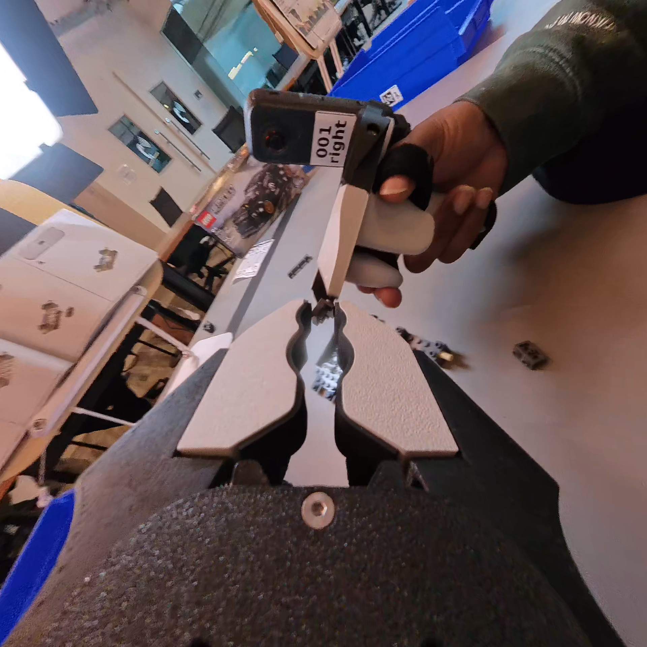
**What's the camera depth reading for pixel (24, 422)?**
Close to 11.7 inches.

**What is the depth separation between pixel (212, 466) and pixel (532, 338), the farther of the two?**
About 4.8 inches further away.

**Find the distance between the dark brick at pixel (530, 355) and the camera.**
Around 6.8 inches.

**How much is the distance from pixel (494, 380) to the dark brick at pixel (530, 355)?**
They're about 1.0 inches apart.

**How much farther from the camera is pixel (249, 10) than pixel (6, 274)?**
Around 170.1 inches deeper.

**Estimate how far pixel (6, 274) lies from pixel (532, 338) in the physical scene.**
Estimated: 21.1 inches.

